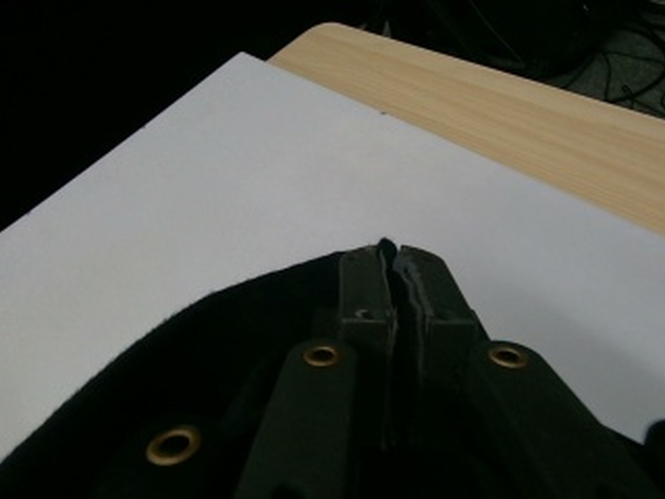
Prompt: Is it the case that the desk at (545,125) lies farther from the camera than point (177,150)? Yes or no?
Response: no

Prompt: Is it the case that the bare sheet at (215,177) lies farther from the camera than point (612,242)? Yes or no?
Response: yes

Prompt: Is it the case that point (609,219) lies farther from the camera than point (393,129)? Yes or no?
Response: no

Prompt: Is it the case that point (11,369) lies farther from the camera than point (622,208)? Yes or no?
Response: yes

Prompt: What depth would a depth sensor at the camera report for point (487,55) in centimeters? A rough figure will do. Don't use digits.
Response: one hundred twenty-five centimetres

